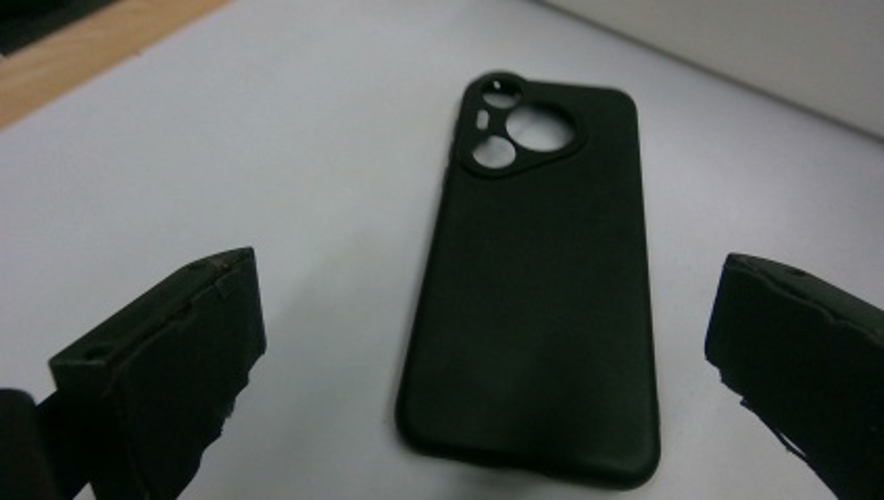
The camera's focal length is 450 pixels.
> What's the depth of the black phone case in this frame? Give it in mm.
roughly 137 mm
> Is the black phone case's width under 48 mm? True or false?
false
